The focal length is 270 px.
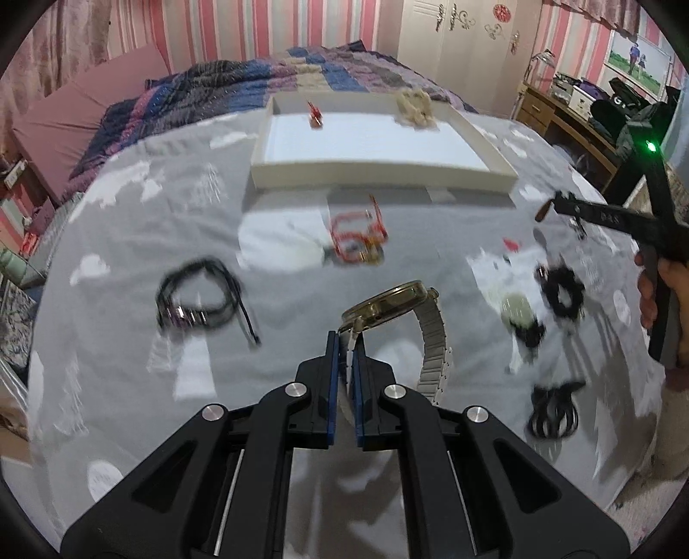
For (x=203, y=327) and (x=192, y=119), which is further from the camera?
(x=192, y=119)

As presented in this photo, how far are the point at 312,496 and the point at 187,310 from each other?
0.527ft

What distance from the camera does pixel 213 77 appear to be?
1.158m

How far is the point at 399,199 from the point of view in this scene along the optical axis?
27.3 cm

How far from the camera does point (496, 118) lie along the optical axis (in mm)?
493

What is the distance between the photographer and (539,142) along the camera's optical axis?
0.461 m

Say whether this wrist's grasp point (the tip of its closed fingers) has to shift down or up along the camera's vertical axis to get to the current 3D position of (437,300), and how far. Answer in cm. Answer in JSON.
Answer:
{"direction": "up", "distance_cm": 2.2}

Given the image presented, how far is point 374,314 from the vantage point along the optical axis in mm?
111

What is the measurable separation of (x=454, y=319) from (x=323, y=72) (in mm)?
1651

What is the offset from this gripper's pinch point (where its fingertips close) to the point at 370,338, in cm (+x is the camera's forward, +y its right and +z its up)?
(5.6, 1.9, -1.1)

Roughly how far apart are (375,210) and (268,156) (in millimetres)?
161

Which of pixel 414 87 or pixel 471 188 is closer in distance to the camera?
pixel 471 188

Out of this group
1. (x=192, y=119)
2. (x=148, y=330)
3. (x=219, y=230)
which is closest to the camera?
(x=148, y=330)

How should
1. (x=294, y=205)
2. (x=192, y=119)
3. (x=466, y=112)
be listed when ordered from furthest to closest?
(x=192, y=119)
(x=466, y=112)
(x=294, y=205)

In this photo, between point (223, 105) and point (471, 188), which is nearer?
point (471, 188)

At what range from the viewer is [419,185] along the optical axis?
0.286m

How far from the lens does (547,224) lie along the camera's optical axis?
28.3 centimetres

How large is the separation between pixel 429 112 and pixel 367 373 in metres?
0.474

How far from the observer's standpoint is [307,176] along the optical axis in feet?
0.855

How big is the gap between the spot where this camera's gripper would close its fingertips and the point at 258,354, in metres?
0.077

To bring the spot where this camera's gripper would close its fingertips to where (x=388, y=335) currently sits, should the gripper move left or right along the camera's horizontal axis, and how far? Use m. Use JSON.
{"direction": "right", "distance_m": 0.032}

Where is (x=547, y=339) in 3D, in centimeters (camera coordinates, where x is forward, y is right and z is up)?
(19.0, 19.0, -6.0)

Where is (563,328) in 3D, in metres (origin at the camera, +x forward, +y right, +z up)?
(0.196, 0.222, -0.055)

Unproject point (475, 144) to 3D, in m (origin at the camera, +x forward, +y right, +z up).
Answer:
(0.360, 0.215, 0.213)

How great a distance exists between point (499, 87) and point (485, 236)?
3.036 metres

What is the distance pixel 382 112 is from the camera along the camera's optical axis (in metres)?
0.404

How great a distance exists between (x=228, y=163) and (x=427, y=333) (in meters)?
0.306
